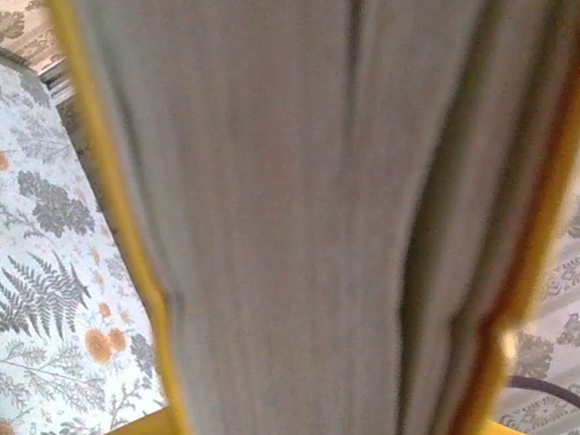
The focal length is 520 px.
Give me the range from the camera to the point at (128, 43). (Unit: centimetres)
4.9 centimetres
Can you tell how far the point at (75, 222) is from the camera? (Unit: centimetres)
67.4 centimetres
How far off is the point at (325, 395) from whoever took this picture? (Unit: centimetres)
5.8 centimetres
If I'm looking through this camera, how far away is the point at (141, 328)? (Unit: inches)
27.3 inches
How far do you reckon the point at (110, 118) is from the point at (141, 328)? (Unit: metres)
0.685 metres
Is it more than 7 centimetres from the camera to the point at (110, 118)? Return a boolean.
false
